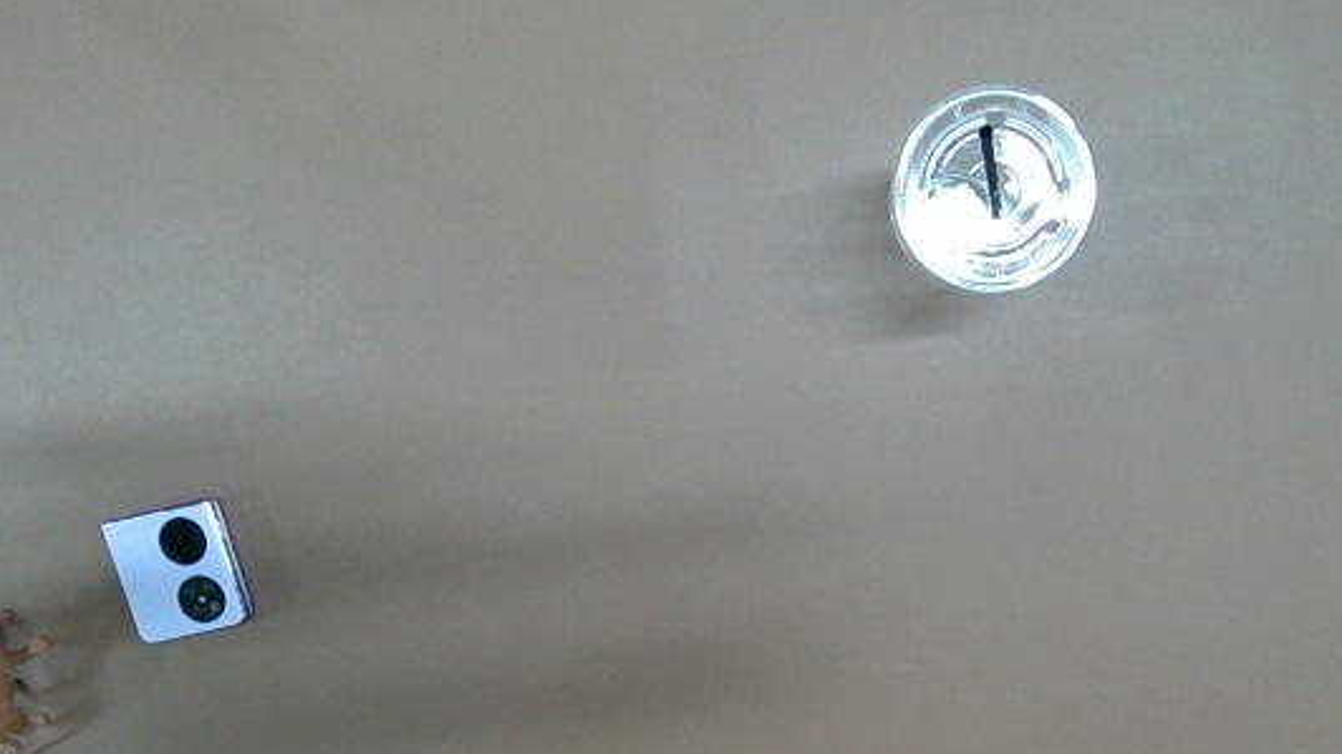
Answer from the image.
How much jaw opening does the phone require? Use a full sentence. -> The phone is approximately 8.1 centimetres in width.
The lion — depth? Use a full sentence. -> The depth of the lion is 64.3 centimetres.
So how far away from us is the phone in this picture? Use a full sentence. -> The estimated depth of the phone from the camera is 63.6 centimetres.
